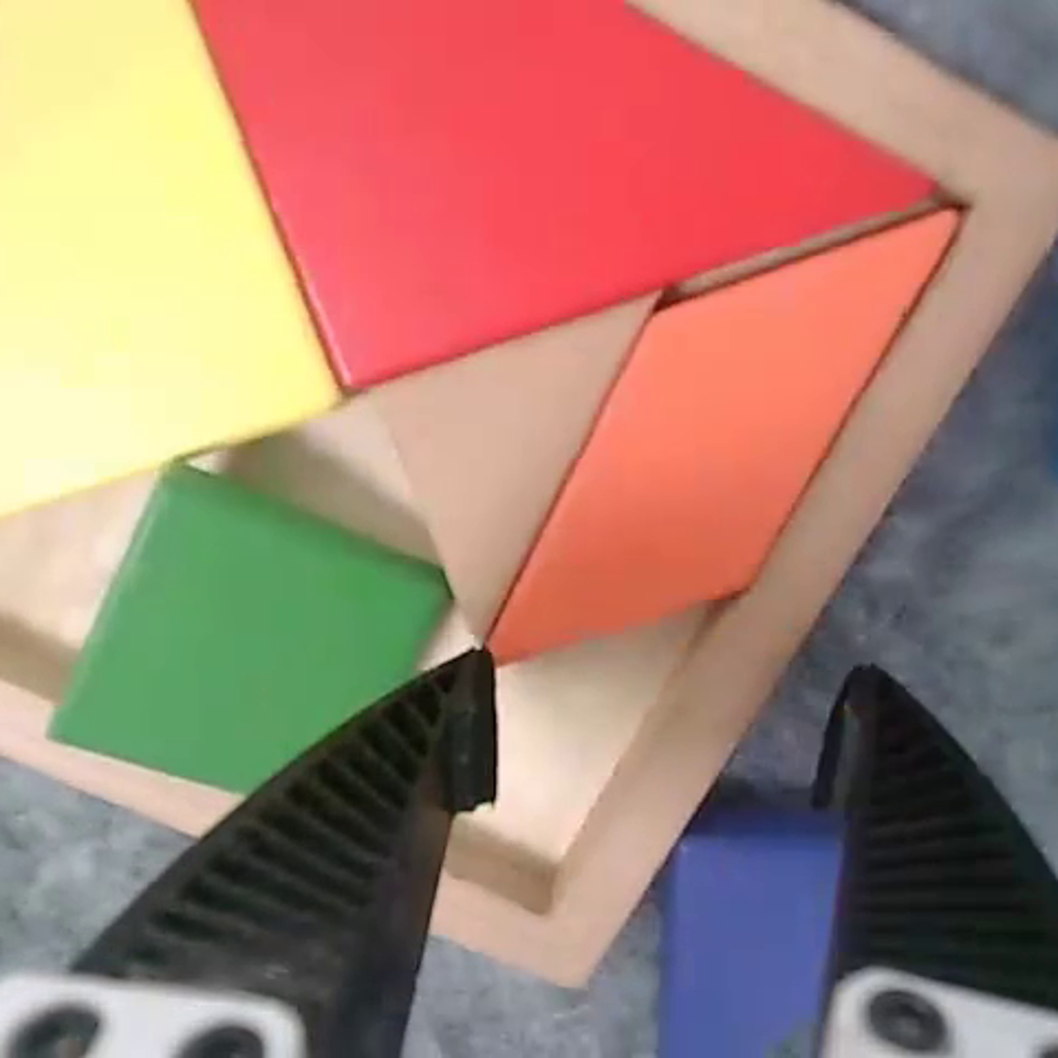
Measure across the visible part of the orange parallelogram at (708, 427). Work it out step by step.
Physical size: about 2.6 cm
Edges: (620, 376), (804, 483)
Apparent size = sqrt((804 - 620)^2 + (483 - 376)^2) = 213 px
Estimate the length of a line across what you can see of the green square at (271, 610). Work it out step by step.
Physical size: about 3.8 cm
Edges: (198, 780), (313, 513)
Apparent size = sqrt((313 - 198)^2 + (780 - 513)^2) = 291 px
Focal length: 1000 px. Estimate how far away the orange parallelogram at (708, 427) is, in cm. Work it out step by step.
Depth = focal length * physical size / apparent size = 1000 * 2.6 / 213 = 12.2 cm
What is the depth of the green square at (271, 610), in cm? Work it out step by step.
Depth = focal length * physical size / apparent size = 1000 * 3.8 / 291 = 13.1 cm
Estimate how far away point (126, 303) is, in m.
0.113
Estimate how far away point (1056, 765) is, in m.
0.139
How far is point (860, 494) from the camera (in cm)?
12.0
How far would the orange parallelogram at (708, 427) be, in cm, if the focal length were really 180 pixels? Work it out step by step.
Depth = focal length * physical size / apparent size = 180 * 2.6 / 213 = 2.2 cm
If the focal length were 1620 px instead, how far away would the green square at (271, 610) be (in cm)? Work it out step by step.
Depth = focal length * physical size / apparent size = 1620 * 3.8 / 291 = 21.2 cm
